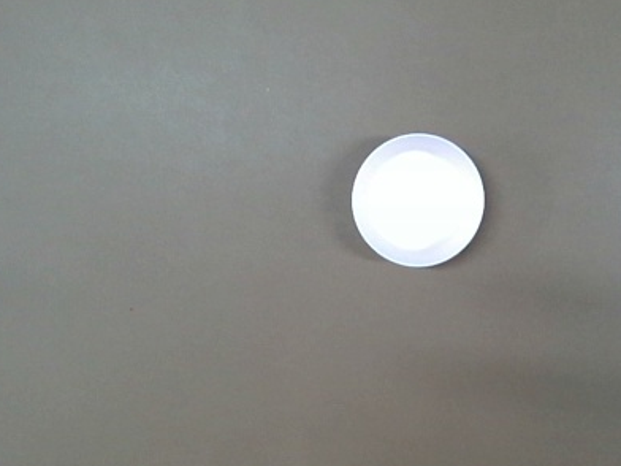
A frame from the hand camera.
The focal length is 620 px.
true distance the surface at (165, 235) to the white bowl near (417, 200):
252 mm
depth to the white bowl near (417, 200):
581 mm
distance from camera to the surface at (102, 205):
640 mm
the surface at (537, 316) range from camera:
588 mm
